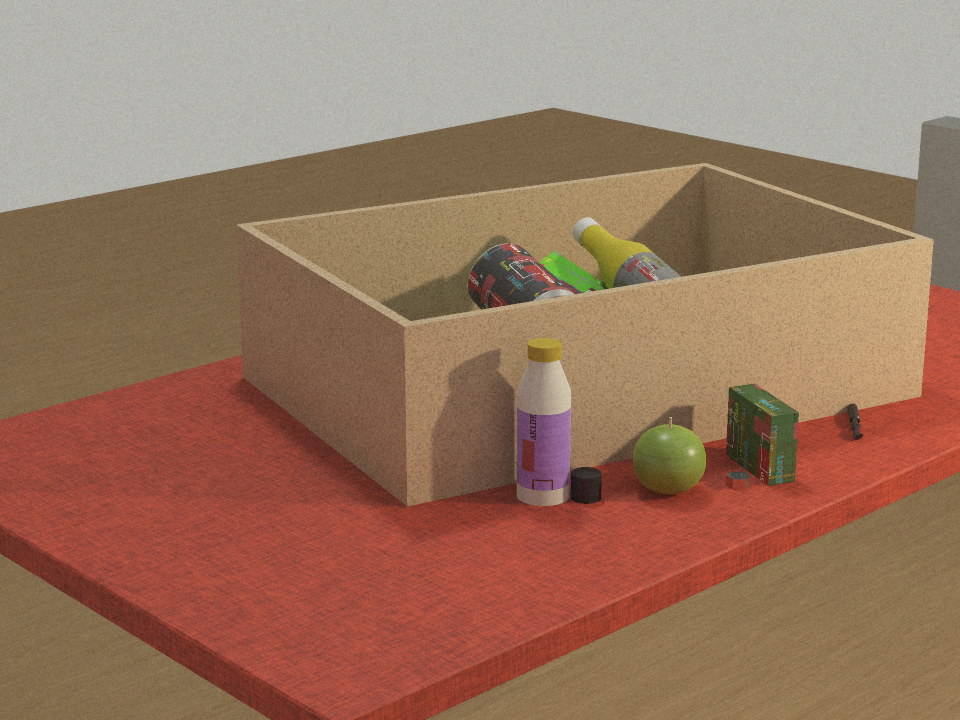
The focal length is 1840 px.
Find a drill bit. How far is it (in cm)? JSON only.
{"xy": [854, 421], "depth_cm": 183.9}
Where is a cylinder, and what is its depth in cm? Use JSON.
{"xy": [586, 485], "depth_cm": 165.9}
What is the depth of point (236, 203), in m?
6.607
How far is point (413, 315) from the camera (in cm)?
206.0
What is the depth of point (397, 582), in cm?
151.3
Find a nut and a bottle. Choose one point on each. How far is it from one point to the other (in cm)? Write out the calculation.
Nut: pixel (738, 480), depth: about 169.3 cm
Bottle: pixel (543, 427), depth: about 163.6 cm
Difference across the image: about 18.8 cm
Depth difference = 169.3 - 163.6 = 5.7 cm
Distance = sqrt(difference across the image^2 + depth difference^2) = sqrt(18.8^2 + 5.7^2) = 19.6 cm
